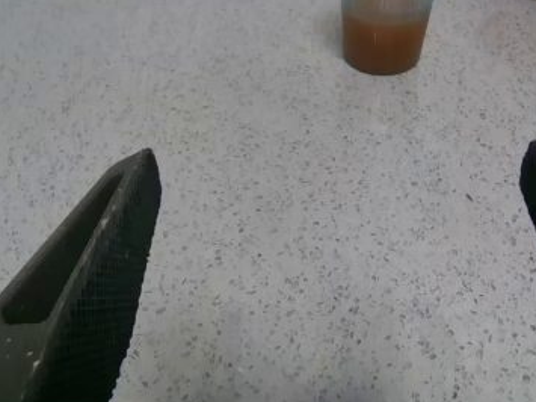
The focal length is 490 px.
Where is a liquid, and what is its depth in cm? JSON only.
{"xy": [387, 18], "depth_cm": 39.0}
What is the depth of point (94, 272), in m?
0.084
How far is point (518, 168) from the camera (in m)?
0.351
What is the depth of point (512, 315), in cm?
27.2
